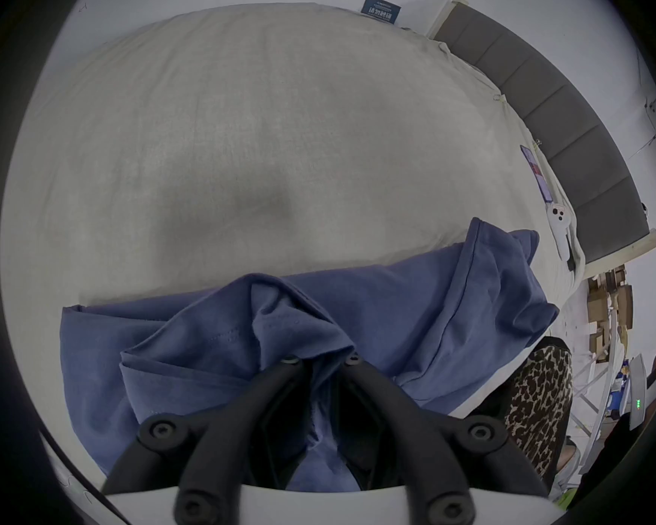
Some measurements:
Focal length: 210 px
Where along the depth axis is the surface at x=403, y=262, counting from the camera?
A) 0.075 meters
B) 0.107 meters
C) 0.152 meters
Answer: C
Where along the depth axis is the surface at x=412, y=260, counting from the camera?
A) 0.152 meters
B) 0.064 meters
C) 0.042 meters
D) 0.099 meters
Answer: A
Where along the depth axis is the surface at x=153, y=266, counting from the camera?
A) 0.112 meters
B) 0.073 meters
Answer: A
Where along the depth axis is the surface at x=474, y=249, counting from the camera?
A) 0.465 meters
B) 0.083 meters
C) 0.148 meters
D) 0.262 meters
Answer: C
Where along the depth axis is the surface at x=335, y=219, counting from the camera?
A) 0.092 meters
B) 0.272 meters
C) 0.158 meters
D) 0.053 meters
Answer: C
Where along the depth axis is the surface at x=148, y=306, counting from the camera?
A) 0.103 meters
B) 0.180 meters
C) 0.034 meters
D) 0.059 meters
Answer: A
